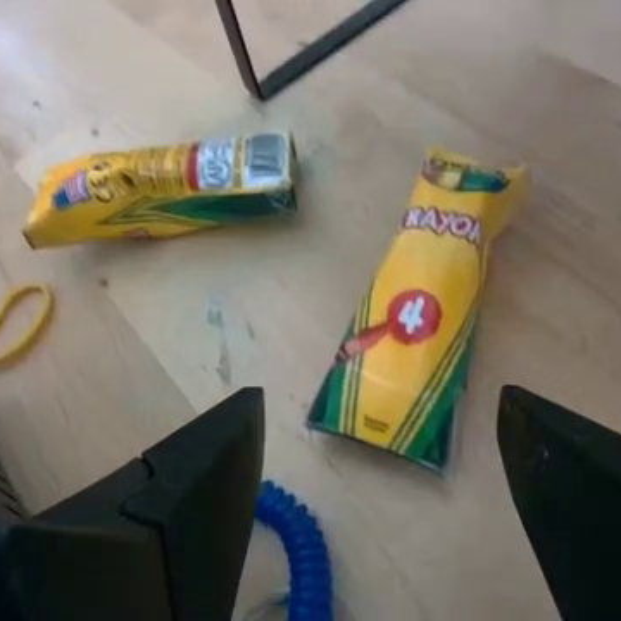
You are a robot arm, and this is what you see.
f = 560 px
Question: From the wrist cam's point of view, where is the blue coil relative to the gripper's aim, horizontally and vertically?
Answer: 0.022 m to the left; 0.044 m down

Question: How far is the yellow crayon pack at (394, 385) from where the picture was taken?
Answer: approx. 0.142 m

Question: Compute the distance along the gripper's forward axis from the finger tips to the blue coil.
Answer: approx. 0.021 m

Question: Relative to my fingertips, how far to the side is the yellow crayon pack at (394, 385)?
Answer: 0.007 m to the right

